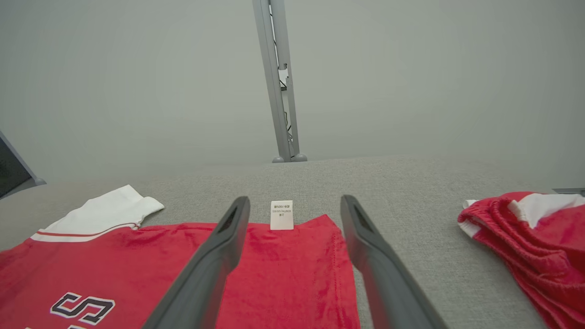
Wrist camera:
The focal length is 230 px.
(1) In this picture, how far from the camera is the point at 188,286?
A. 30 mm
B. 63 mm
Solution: B
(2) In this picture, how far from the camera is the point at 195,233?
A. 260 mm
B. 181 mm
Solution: A
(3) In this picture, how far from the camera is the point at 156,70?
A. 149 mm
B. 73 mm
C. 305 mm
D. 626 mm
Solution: D
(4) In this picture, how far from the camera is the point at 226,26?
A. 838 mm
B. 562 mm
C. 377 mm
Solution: B
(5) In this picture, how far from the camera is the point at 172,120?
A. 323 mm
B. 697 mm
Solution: B
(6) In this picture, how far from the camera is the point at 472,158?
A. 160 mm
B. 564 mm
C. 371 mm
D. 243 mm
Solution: C
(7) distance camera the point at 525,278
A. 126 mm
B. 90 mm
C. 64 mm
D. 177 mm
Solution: D
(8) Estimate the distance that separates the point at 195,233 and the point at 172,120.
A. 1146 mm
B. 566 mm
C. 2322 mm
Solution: B
